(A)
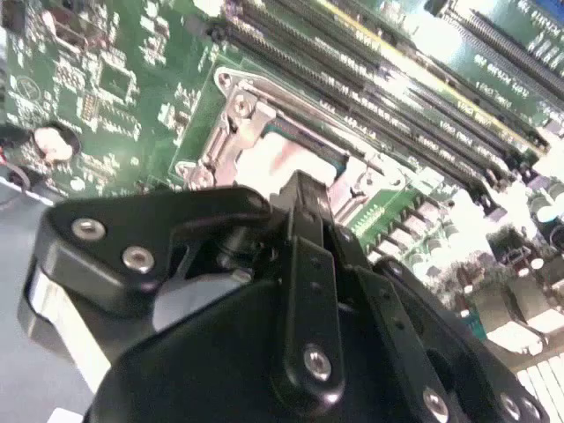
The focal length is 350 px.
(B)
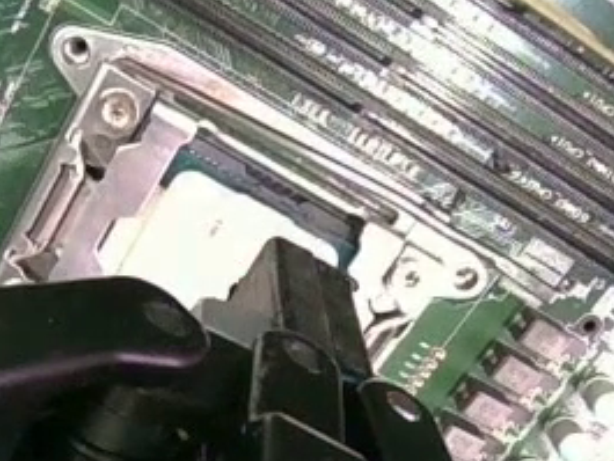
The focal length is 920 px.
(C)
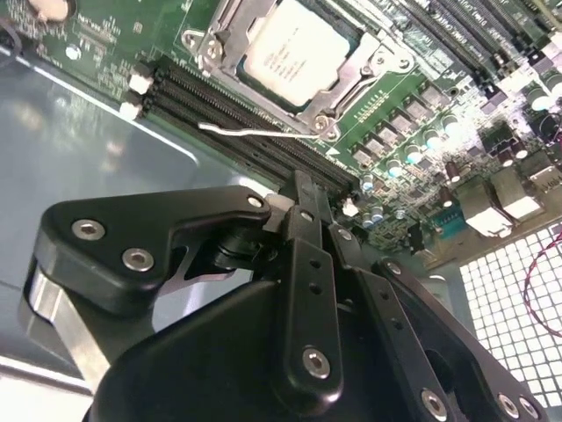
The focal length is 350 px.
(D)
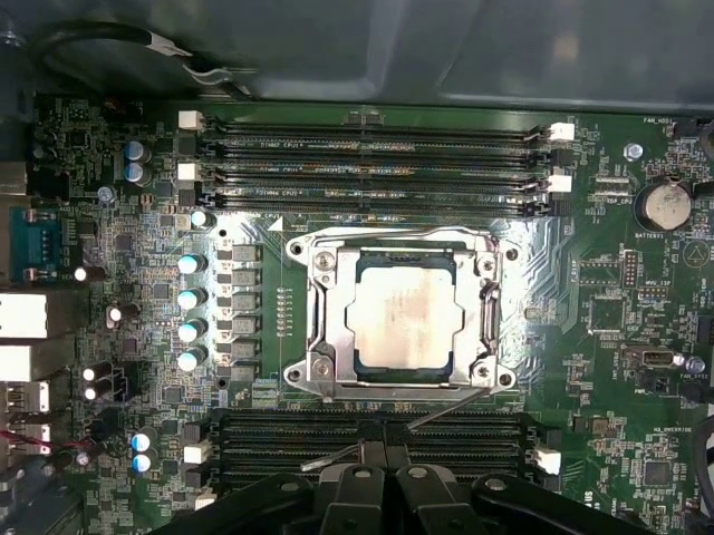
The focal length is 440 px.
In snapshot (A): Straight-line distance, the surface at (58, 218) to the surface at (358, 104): 12.5 centimeters.
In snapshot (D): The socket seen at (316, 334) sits 19.4 centimeters from the camera.
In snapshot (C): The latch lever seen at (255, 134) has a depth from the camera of 21.9 centimeters.
